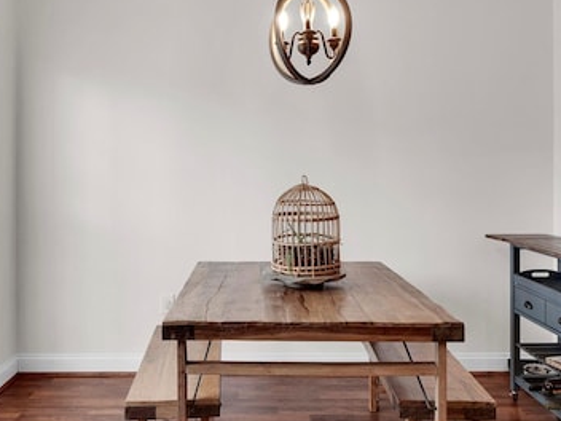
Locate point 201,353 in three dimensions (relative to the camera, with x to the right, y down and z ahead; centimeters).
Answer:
(-34, 60, 267)

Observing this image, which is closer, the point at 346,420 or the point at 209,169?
the point at 346,420

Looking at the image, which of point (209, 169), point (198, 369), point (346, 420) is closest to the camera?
point (198, 369)

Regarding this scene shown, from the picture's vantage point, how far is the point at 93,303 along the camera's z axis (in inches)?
149

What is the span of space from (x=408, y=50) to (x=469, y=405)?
7.27 ft

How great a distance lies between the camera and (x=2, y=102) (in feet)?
11.4

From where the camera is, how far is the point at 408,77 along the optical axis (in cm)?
375

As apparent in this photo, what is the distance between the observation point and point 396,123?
377cm

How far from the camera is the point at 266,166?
3754 millimetres

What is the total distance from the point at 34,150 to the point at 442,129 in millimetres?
2477

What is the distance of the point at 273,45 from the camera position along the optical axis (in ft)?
7.83

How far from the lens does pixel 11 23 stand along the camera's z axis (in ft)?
11.7

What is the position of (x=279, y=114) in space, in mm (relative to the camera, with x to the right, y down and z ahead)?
(-6, -589, 3728)

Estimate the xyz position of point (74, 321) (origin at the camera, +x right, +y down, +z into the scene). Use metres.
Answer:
(-1.25, 0.66, 3.78)

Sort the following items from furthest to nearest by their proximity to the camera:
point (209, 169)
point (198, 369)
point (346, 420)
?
point (209, 169), point (346, 420), point (198, 369)

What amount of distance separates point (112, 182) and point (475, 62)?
2.32 metres

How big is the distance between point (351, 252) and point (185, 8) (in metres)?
1.79

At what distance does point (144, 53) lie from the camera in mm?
3658

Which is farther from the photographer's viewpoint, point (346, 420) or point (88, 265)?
point (88, 265)

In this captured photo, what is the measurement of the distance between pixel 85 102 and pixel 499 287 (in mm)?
2754

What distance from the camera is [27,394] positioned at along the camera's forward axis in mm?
3488

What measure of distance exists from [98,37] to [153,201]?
1050 mm

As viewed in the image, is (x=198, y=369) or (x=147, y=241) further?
(x=147, y=241)
